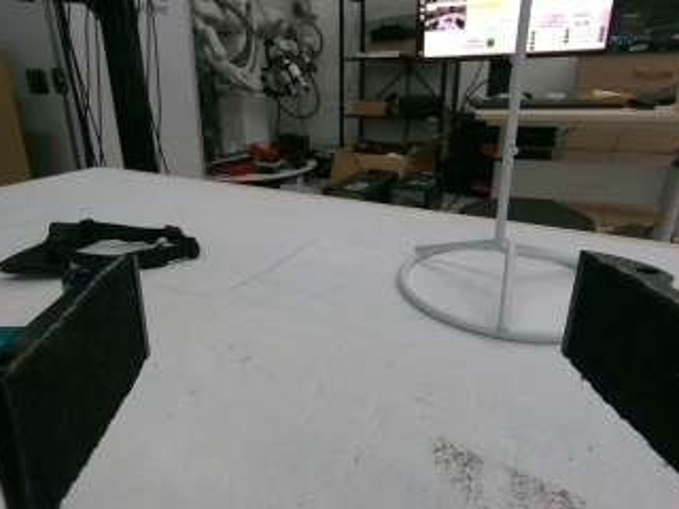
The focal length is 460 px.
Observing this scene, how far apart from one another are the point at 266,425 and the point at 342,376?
45mm

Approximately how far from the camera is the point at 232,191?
53.3 centimetres

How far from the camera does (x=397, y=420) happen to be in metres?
0.191

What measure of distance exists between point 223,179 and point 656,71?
2.314m

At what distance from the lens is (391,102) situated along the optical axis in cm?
313.9

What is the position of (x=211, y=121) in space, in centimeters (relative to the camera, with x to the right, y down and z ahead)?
(-88.8, -91.4, 312.0)

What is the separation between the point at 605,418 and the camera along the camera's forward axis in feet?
0.639

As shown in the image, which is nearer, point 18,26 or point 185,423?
point 185,423

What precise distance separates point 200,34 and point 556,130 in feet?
6.571

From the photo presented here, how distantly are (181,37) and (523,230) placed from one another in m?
2.401

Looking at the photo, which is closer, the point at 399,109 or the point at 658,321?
the point at 658,321

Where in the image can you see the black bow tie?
(105,247)

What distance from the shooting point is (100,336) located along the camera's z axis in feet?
0.230

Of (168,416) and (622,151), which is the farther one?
(622,151)

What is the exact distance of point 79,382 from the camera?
0.064 metres

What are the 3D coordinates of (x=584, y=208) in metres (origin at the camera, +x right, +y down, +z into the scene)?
(1.027, -0.192, 2.016)

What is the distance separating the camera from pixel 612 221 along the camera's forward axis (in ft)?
6.660

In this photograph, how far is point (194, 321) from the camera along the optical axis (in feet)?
0.855
